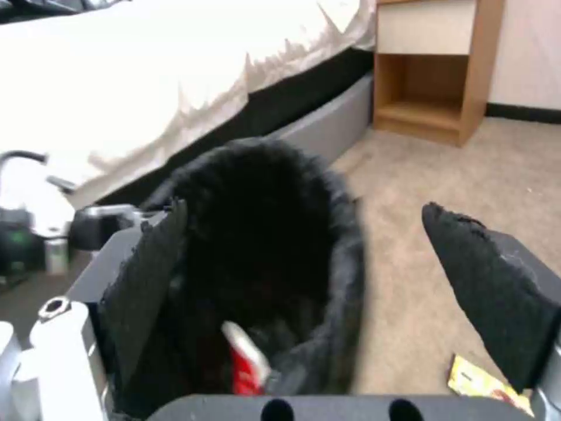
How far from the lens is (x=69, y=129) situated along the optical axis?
0.580m

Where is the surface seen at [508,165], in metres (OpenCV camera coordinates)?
(0.825, -0.128, 1.032)

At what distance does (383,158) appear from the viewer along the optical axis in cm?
120.4

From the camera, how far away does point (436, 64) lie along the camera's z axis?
1368 mm

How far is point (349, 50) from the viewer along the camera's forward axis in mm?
1221

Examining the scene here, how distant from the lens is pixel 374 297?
2.320 feet

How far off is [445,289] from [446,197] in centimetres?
34.6

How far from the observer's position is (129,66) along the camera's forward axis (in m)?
0.639

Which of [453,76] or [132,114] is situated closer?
[132,114]

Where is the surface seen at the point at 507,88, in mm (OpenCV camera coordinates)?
(997, -410, 1255)

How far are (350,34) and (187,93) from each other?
2.370ft

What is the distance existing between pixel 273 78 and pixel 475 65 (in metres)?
0.801

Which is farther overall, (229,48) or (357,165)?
(357,165)

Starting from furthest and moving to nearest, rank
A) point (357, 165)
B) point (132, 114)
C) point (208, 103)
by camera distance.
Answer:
point (357, 165)
point (208, 103)
point (132, 114)

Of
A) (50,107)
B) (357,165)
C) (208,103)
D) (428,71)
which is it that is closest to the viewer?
(50,107)

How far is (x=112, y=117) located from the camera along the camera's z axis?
628 mm

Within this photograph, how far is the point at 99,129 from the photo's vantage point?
61.5 cm

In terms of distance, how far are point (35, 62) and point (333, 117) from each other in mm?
930

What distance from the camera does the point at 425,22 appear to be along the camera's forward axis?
1105 millimetres

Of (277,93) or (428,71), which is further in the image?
(428,71)

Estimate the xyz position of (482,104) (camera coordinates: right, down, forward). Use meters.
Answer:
(0.892, -0.359, 1.259)

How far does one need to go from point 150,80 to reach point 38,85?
0.209m

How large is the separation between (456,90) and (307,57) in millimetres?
784
